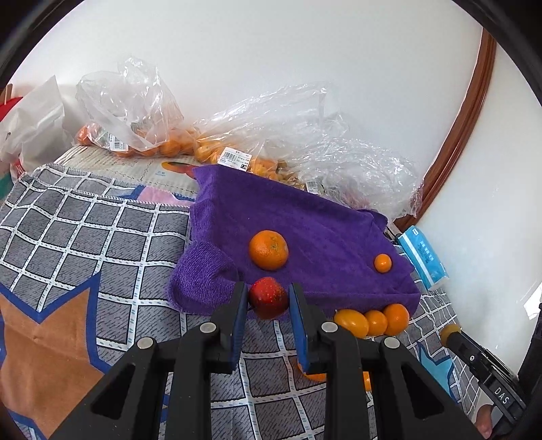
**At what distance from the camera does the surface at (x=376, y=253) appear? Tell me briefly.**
Relative to the camera, the surface at (x=376, y=253) sits at a depth of 35.3 centimetres.

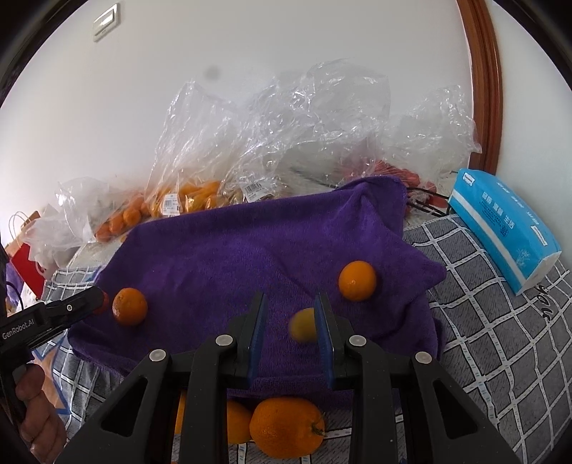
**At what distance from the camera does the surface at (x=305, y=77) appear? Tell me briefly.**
Relative to the camera, the surface at (x=305, y=77) sits at a depth of 15.3 centimetres.

